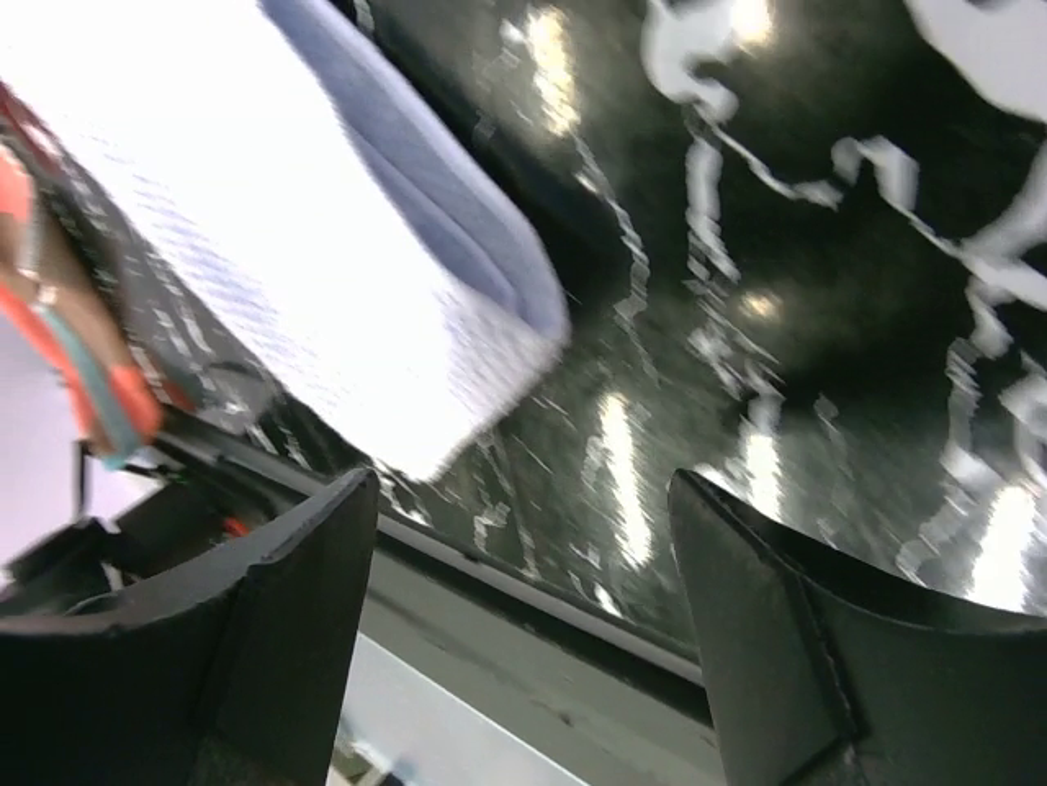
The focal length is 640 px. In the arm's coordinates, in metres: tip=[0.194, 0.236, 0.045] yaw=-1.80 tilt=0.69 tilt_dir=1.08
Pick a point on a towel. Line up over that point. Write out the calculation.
Towel: at (296, 184)
Spot straight below the gripper: (607, 404)
Error right in the picture ≈ -0.091 m
Error up in the picture ≈ 0.044 m
Picture right, in the arm's axes = (cos(yaw), sin(yaw)) = (cos(-1.80), sin(-1.80)) = (-0.227, -0.974)
Picture up, in the arm's axes = (-sin(yaw), cos(yaw)) = (0.974, -0.227)
Move = error right × picture right + error up × picture up = -0.091 × (-0.227, -0.974) + 0.044 × (0.974, -0.227) = (0.064, 0.079) m
Target = tip + move = (0.194, 0.236) + (0.064, 0.079) = (0.258, 0.315) m
Distance to move = √(0.064² + 0.079²) = 0.102 m
Lined up before the move (within 0.02 m)? 0.102 ≥ 0.02, so no
